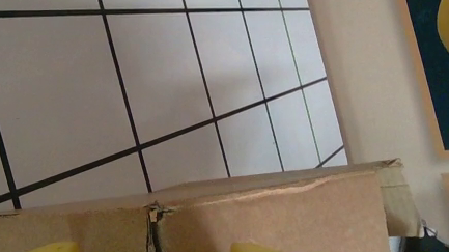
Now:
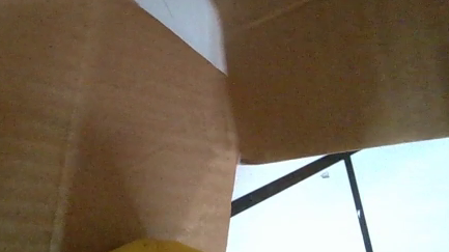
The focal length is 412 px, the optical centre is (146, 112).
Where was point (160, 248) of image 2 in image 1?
on the gripper
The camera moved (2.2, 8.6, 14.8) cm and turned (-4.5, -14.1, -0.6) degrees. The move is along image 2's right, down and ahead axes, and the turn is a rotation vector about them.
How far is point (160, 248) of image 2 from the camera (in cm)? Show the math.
Same point in image 1: it moves with the camera, so can't triangulate
Estimated depth ≈ 8.5 cm
